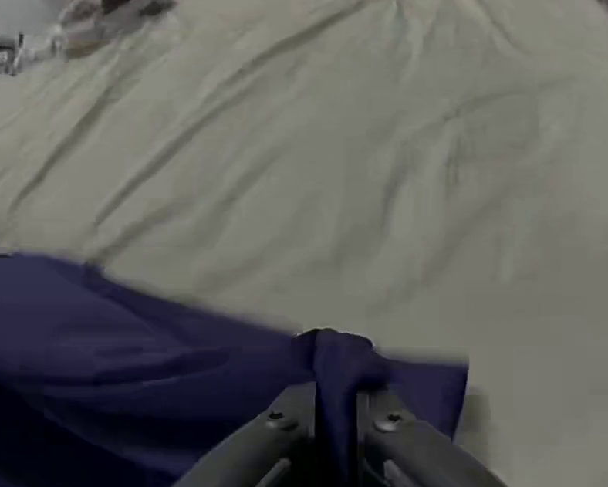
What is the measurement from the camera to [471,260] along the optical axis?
27.6cm

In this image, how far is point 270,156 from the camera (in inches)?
15.55

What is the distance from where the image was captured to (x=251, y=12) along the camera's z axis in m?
0.712

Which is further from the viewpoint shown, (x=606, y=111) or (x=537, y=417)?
(x=606, y=111)

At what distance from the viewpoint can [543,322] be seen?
23.4 cm

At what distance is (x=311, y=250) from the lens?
31.1 cm

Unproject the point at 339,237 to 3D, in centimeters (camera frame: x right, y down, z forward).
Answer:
(2.6, -0.4, 31.4)

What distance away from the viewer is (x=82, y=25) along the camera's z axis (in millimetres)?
758

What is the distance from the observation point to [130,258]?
13.49 inches

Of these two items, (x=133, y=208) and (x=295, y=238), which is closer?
(x=295, y=238)

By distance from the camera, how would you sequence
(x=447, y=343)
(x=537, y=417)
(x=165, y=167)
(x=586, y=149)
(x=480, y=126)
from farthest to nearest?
(x=165, y=167) > (x=480, y=126) > (x=586, y=149) > (x=447, y=343) > (x=537, y=417)

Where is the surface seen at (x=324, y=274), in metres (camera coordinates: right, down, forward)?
(0.014, 0.021, 0.295)

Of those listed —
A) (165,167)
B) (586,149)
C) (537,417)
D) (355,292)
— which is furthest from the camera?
(165,167)

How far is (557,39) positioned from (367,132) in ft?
1.037

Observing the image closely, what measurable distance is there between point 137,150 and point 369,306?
1.042ft

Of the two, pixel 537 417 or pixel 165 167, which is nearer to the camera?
pixel 537 417

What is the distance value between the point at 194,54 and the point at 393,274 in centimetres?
50.5

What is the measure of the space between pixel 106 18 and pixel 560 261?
914mm

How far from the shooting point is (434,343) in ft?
0.803

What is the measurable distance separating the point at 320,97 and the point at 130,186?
217 mm

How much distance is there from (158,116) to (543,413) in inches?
19.19

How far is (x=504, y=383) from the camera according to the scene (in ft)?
0.713

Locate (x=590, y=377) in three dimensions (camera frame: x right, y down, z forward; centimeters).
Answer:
(15.7, 7.9, 20.4)
